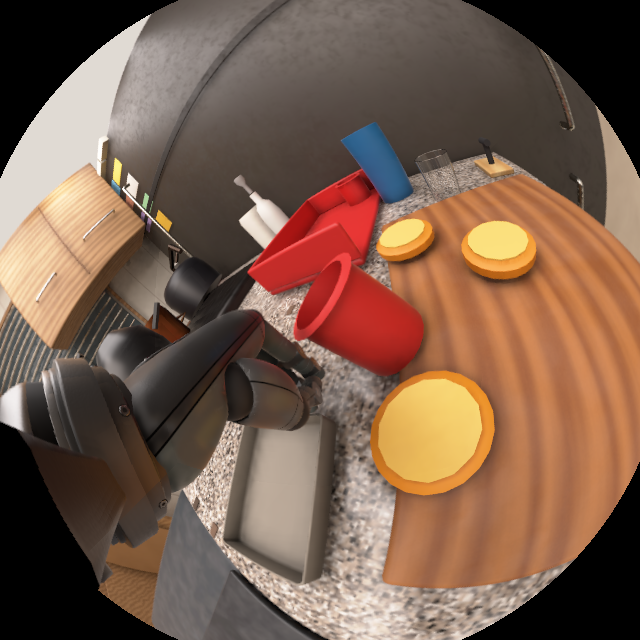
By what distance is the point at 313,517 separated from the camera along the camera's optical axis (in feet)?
0.395

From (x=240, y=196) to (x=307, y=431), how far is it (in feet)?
2.996

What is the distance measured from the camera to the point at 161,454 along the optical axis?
0.039 meters

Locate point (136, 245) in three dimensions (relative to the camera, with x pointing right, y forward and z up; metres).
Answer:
(-1.370, 1.081, 0.556)

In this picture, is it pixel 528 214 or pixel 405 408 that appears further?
pixel 528 214

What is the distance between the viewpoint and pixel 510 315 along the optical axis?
13.1 cm

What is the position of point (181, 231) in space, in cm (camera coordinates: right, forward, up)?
(-86.0, 103.3, 55.0)

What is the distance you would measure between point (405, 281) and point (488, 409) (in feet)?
0.592

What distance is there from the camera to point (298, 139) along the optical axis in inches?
20.02

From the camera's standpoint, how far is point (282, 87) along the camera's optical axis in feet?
1.150

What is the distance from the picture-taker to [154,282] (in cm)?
135.0

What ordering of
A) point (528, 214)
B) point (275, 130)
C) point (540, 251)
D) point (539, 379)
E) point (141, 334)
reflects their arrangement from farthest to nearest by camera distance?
point (275, 130), point (141, 334), point (528, 214), point (540, 251), point (539, 379)

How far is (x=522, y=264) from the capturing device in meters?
0.125

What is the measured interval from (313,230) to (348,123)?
372 millimetres

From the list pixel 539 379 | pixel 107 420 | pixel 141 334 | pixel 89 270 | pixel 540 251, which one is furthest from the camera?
pixel 89 270

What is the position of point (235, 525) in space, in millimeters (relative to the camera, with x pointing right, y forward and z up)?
(-104, 156, -253)

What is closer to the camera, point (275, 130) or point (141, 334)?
point (141, 334)

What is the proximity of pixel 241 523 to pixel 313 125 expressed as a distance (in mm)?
911

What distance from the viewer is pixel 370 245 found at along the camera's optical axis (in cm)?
38.4

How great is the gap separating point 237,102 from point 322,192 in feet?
1.572

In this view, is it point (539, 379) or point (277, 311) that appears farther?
point (277, 311)

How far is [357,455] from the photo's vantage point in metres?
0.166

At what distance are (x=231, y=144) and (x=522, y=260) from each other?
2.975 ft
